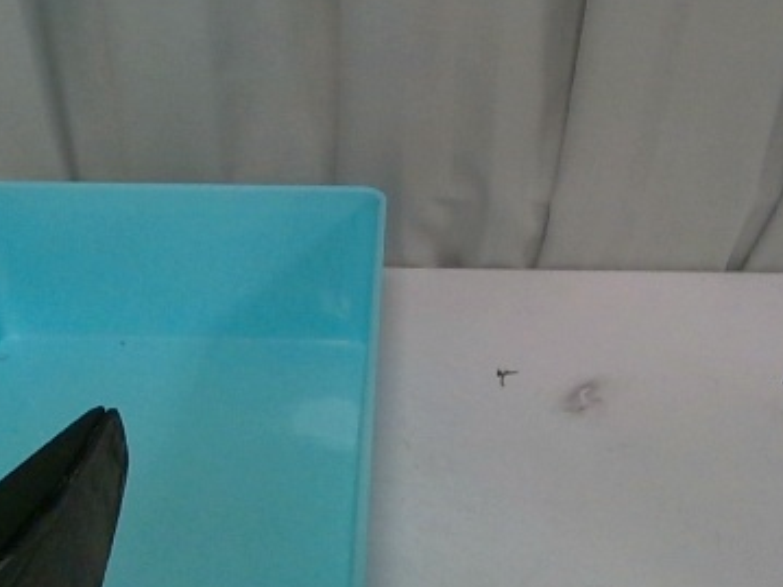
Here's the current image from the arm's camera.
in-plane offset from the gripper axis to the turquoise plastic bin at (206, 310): left: 4.4 inches; down: 8.9 inches
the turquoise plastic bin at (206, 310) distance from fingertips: 16.7 inches
